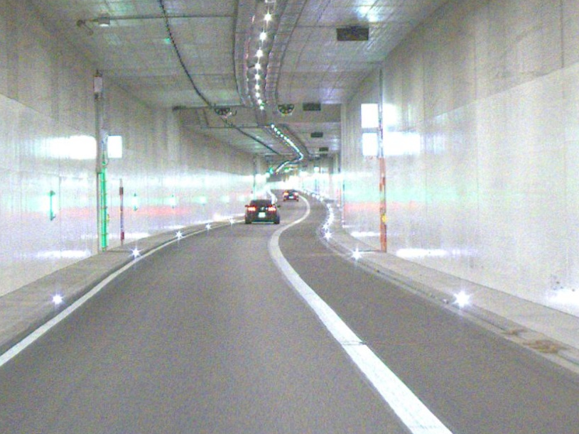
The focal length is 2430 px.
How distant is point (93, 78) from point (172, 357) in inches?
1319

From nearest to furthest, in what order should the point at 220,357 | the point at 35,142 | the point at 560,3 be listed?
the point at 220,357 → the point at 560,3 → the point at 35,142

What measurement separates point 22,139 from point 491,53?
8918 mm

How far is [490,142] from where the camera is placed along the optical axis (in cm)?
4162

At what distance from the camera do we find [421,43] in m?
56.4

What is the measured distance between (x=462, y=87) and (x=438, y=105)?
234 inches

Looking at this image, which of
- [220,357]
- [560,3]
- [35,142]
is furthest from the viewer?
[35,142]

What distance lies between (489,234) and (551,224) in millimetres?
8155

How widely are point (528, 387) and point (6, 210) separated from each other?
15.7m

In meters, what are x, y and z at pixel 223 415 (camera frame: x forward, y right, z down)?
(16.41, -0.45, 1.33)

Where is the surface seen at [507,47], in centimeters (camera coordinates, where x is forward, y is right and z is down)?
(3863, 345, -268)

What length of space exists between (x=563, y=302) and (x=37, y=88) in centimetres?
1120

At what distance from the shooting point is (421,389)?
738 inches

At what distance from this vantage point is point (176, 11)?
46.8 meters

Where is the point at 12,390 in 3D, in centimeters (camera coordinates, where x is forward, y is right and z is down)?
(1848, -211, 131)

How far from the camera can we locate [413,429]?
1564 centimetres

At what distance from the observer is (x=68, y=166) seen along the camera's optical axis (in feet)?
150

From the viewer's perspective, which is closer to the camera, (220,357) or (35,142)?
(220,357)

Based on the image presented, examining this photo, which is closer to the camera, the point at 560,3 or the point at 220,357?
the point at 220,357

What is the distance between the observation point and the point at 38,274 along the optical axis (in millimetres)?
38672

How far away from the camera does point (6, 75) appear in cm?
3388

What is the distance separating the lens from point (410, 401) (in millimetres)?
17608
